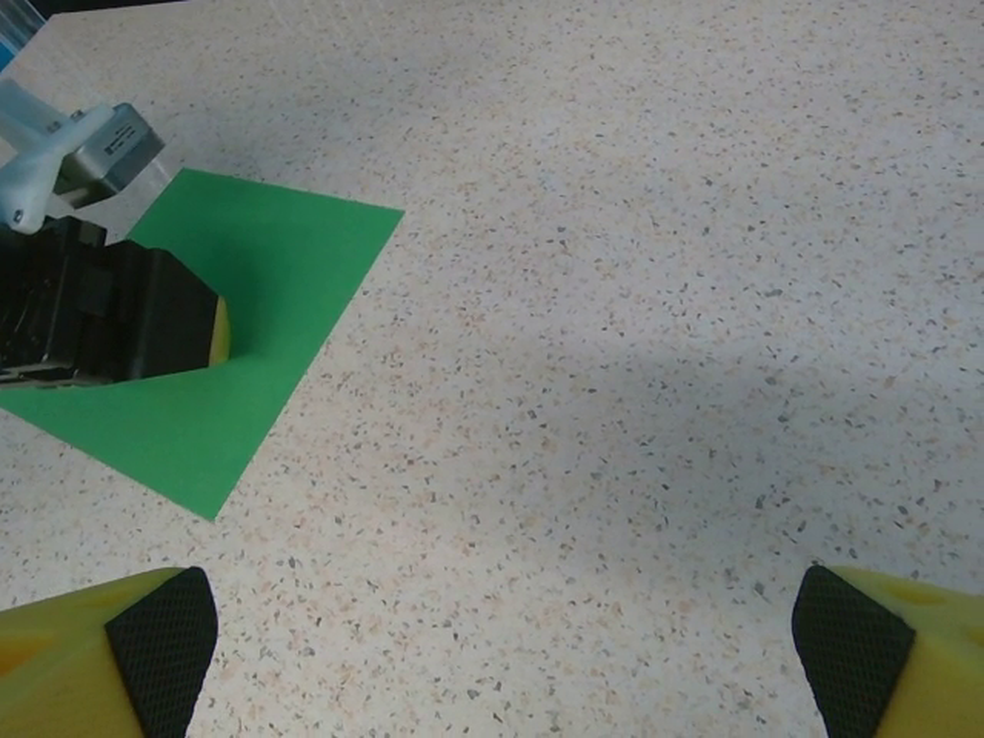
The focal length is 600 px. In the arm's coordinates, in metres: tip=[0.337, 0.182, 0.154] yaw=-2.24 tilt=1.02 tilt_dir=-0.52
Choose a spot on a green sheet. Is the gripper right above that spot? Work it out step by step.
Green sheet: at (288, 254)
Spot straight below the gripper: (597, 674)
Error right in the picture ≈ -0.161 m
Error up in the picture ≈ 0.227 m
Picture right, in the arm's axes = (cos(yaw), sin(yaw)) = (cos(-2.24), sin(-2.24)) = (-0.620, -0.784)
Picture up, in the arm's axes = (-sin(yaw), cos(yaw)) = (0.784, -0.620)
Move = error right × picture right + error up × picture up = -0.161 × (-0.620, -0.784) + 0.227 × (0.784, -0.620) = (0.278, -0.015) m
Goal = tip + move = (0.337, 0.182) + (0.278, -0.015) = (0.615, 0.167) m
Length of the move = √(0.278² + (-0.015)²) = 0.278 m
Lined up (within 0.02 m)? 0.278 ≥ 0.02, so no
